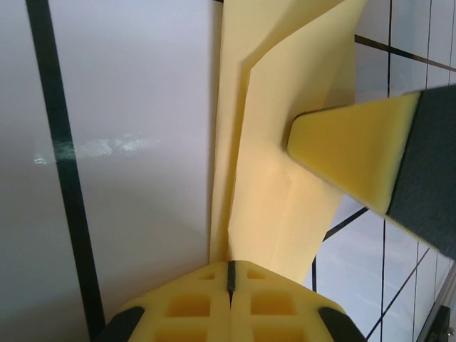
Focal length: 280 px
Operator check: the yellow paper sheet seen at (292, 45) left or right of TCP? right
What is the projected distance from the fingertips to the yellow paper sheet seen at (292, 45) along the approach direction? roughly 4.5 cm
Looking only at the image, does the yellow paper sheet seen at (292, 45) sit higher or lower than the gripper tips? higher
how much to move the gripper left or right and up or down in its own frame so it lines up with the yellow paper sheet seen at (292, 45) right 2.3 cm, then up 6.8 cm
